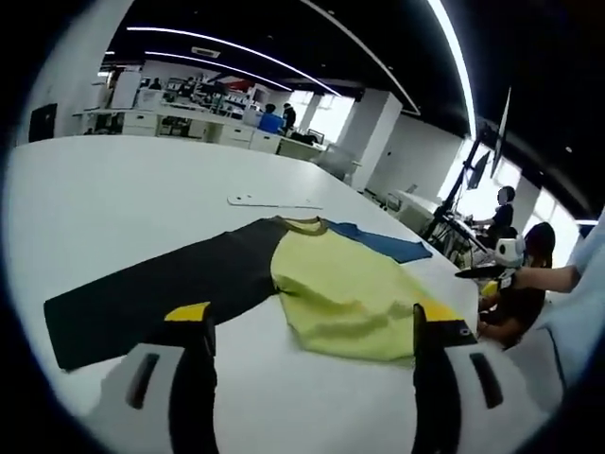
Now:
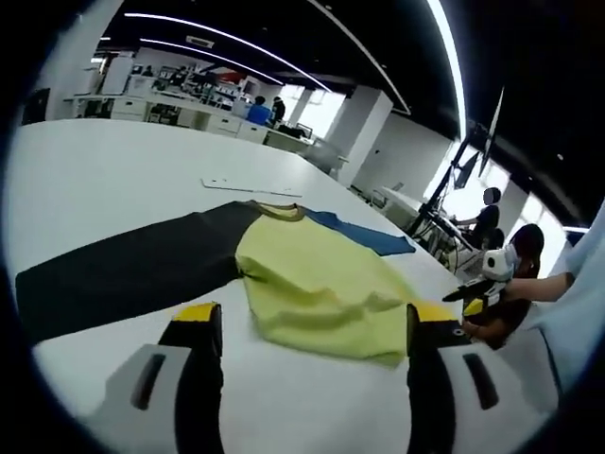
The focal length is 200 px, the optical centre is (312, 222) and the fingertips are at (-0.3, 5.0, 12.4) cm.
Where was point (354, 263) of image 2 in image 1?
[376, 272]
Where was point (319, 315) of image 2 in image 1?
[349, 325]
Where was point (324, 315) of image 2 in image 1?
[353, 324]
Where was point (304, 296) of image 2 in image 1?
[335, 308]
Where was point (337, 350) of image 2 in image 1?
[366, 355]
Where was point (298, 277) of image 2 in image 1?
[327, 290]
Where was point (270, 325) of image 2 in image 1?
[308, 337]
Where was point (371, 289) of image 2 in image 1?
[393, 298]
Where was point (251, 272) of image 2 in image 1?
[287, 289]
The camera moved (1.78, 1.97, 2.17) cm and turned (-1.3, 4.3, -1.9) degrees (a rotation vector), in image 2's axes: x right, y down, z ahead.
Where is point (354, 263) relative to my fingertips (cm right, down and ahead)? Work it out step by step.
In image 1: (376, 272)
Lens distortion: small
Without the rotation = (376, 272) rotated by (1.3, -4.3, 1.9) degrees = (358, 268)
Parallax in y = 268 - 263 = 5 px, too small to triangulate
Estimated depth ≈ 37.0 cm
Right of the camera ≈ 8.2 cm
Down from the camera ≈ 7.9 cm
Offset = (right, down, depth) - fingertips = (8.2, 7.9, 37.0) - (-0.3, 5.0, 12.4) = (8.5, 2.9, 24.6) cm
Between the fingers? no
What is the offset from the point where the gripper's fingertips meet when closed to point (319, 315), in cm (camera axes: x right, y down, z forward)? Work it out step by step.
In image 1: (349, 325)
Lens distortion: too large to triangulate
Estimated depth ≈ 20.4 cm
Right of the camera ≈ 0.9 cm
Down from the camera ≈ 10.3 cm
Offset = (right, down, depth) - fingertips = (0.9, 10.3, 20.4) - (-0.3, 5.0, 12.4) = (1.2, 5.3, 8.0) cm
Between the fingers? no
